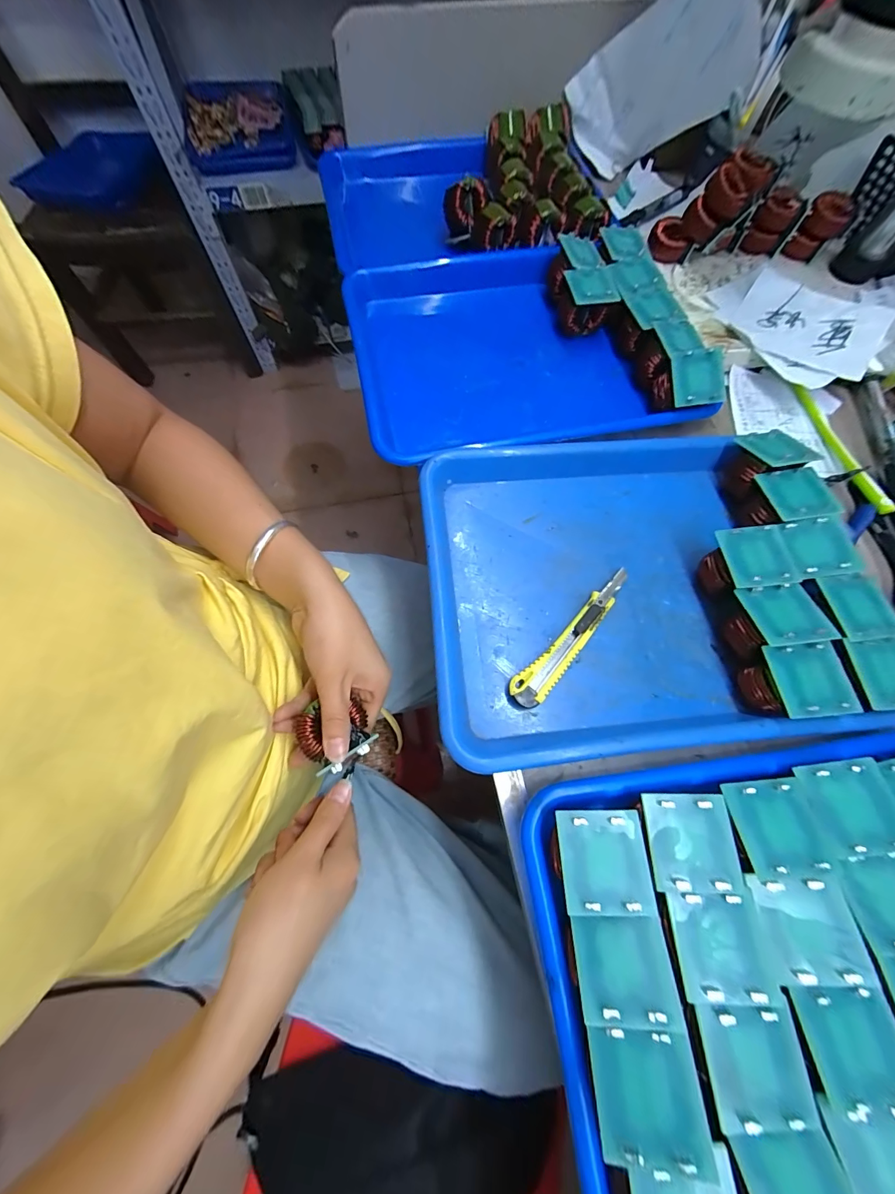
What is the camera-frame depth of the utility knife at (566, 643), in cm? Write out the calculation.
Edge pixels: (626, 577), (511, 699)
Real span across the line of sight: about 12.8 cm
Span in the image = sqrt((626 - 511)^2 + (699 - 577)^2) = 168 px
Focal length: about 380 px
Depth = focal length * real span / span in the image = 380 * 12.8 / 168 = 29.0 cm
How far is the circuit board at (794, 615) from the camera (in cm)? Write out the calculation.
Edge pixels: (735, 590), (841, 636)
Real span across the line of sight: about 8.0 cm
Span in the image = sqrt((841 - 735)^2 + (636 - 590)^2) = 116 px
Depth = focal length * real span / span in the image = 380 * 8.0 / 116 = 26.2 cm
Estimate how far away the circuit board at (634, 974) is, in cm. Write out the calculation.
Edge pixels: (627, 916), (627, 1028)
Real span across the line of sight: about 5.4 cm
Span in the image = 1028 - 916 = 112 px
Depth = focal length * real span / span in the image = 380 * 5.4 / 112 = 18.3 cm
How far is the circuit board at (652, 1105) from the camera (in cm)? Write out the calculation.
Edge pixels: (589, 1027), (716, 1182)
Real span across the line of sight: about 8.9 cm
Span in the image = sqrt((716 - 589)^2 + (1182 - 1027)^2) = 200 px
Depth = focal length * real span / span in the image = 380 * 8.9 / 200 = 16.9 cm
